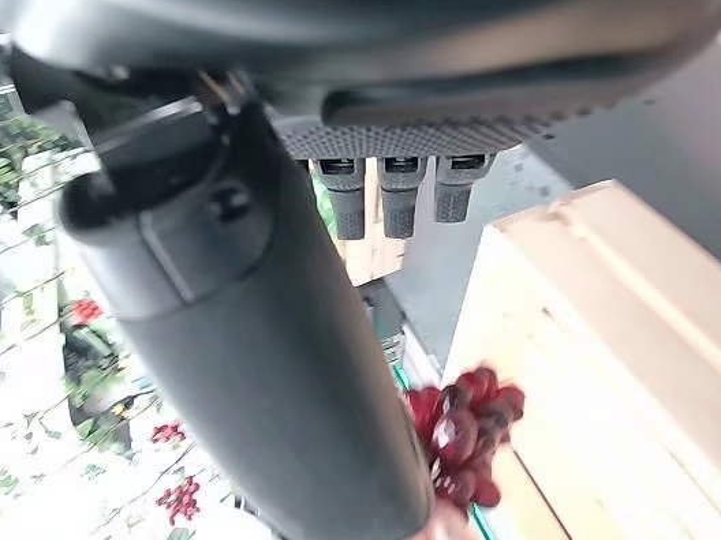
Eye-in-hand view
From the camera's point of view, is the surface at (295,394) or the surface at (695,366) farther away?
The surface at (695,366)

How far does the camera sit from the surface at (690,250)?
Around 35.7 centimetres

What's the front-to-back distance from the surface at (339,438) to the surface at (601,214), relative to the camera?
Around 32.0 centimetres

